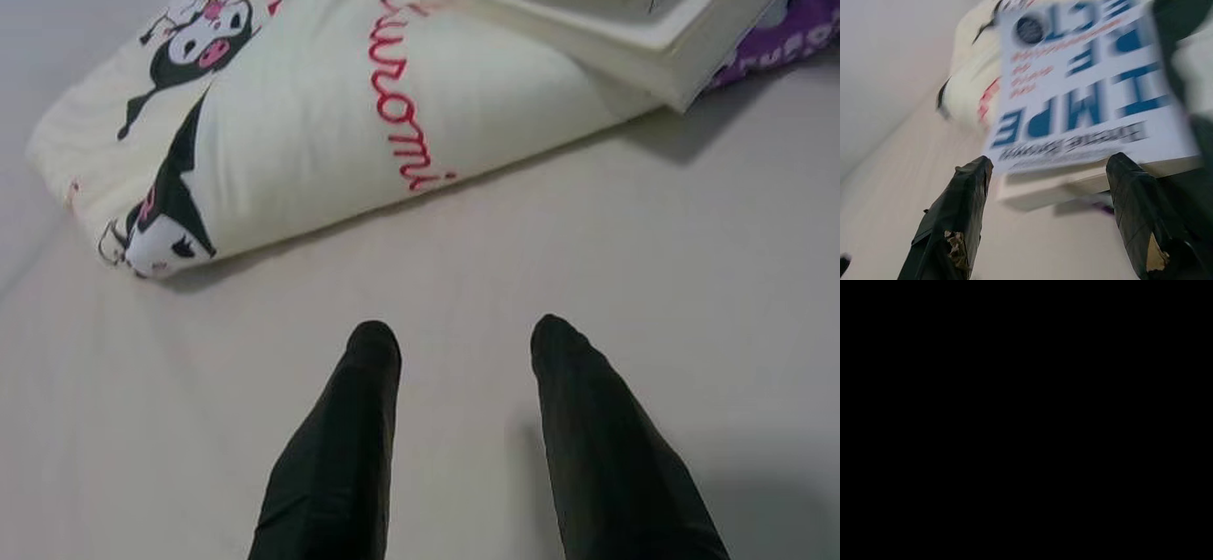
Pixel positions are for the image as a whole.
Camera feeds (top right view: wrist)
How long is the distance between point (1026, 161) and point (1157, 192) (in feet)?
0.351

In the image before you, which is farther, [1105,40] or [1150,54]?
[1105,40]

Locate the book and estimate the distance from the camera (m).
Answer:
(1084, 111), 0.172 m

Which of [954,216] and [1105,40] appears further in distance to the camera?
[1105,40]

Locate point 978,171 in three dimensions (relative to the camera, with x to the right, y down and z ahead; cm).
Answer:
(-1.8, 1.3, 8.9)

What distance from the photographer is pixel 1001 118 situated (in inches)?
8.82

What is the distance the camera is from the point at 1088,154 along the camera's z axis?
146mm

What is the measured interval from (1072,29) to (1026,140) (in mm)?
133

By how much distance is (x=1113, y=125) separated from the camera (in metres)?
0.150

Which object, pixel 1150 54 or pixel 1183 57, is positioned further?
pixel 1150 54

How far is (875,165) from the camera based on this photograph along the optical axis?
83.2cm

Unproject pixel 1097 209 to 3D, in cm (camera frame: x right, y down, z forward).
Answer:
(6.4, 6.5, 21.0)

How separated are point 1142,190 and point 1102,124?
8.6 cm

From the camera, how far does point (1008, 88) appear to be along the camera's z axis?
0.244m

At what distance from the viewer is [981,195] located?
0.293ft

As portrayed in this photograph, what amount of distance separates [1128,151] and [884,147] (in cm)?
96.1

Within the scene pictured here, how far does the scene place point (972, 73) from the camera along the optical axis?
0.342m

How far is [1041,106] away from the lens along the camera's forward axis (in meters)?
0.203
